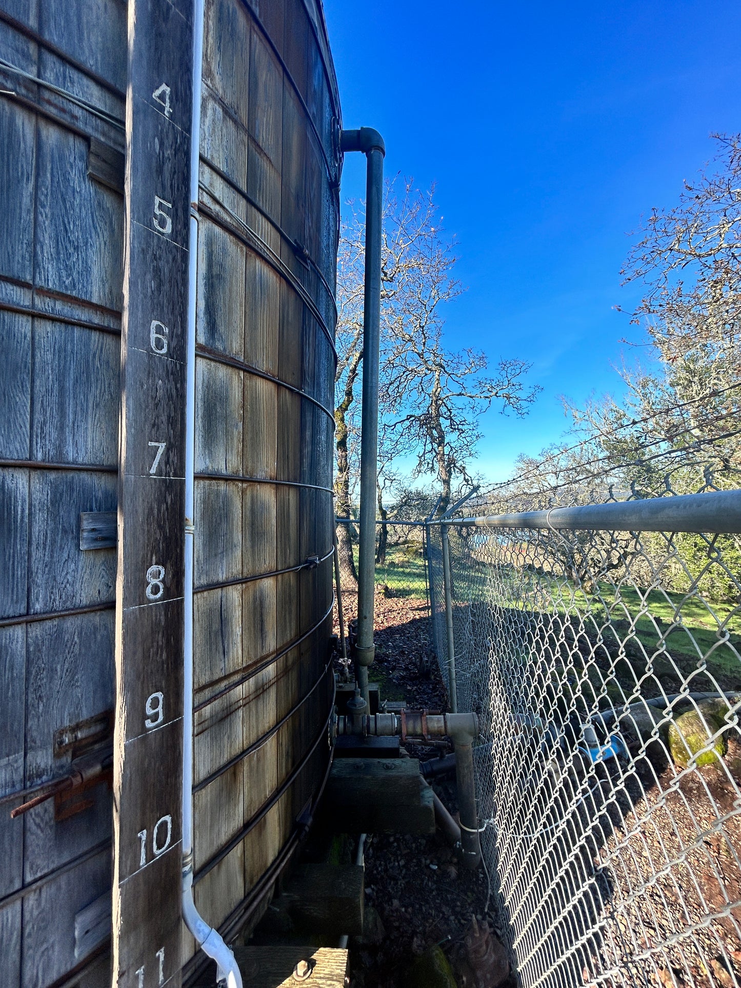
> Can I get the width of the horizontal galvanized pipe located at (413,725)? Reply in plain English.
Close to 0.12 meters.
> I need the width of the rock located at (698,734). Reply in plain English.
The rock located at (698,734): about 0.44 meters.
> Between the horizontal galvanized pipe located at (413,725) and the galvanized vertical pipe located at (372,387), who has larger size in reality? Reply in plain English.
That would be the galvanized vertical pipe.
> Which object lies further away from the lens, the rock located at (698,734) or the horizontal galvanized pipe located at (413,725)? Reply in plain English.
The more distant is the rock.
